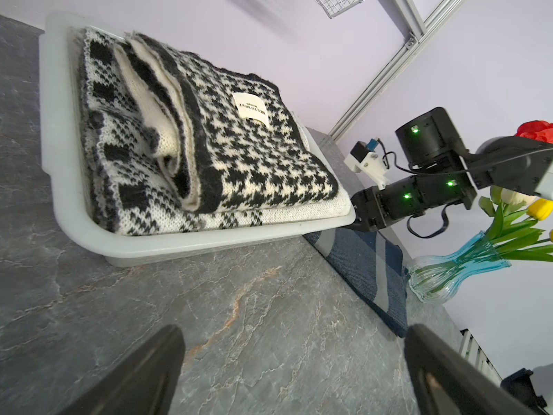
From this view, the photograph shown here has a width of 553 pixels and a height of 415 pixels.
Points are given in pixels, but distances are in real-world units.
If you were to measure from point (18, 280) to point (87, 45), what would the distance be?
20.4 centimetres

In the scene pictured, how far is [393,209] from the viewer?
0.34m

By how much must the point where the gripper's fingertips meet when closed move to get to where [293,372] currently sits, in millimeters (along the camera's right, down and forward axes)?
(16, 134, 182)

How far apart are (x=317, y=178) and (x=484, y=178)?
0.698 ft

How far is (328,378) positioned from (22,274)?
327mm

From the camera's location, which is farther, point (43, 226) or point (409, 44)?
point (409, 44)

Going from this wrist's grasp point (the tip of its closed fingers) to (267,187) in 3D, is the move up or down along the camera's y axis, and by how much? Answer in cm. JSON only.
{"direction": "up", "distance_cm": 6.7}

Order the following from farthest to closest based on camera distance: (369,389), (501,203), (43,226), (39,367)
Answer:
(501,203) → (369,389) → (43,226) → (39,367)

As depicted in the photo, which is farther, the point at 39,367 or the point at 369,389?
the point at 369,389

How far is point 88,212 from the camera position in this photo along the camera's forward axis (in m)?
0.15

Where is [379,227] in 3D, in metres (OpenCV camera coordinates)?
(0.162, 0.029, 0.356)

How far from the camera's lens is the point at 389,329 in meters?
0.42

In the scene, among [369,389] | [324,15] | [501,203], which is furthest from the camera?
[324,15]

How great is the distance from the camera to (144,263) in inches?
9.84

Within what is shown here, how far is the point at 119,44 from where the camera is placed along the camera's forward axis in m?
0.23

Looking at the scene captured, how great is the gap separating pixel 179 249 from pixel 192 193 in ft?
0.13

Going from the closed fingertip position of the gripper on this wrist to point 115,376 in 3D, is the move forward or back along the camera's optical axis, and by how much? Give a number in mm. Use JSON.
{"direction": "back", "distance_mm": 25}

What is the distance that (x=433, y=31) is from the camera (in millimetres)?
656

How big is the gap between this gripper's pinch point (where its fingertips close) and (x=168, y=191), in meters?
0.14

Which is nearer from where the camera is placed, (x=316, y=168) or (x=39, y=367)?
(x=39, y=367)

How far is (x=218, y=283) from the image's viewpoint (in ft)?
0.94

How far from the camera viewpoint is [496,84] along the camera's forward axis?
1.889 feet

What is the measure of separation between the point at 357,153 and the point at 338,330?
255mm

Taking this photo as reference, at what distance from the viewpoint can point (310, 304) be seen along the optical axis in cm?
34.9

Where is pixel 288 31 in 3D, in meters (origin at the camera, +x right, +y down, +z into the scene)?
(0.030, -0.383, 0.534)

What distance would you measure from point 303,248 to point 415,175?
0.21 m

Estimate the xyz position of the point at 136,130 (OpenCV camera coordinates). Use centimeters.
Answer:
(-12.2, -6.2, 20.9)
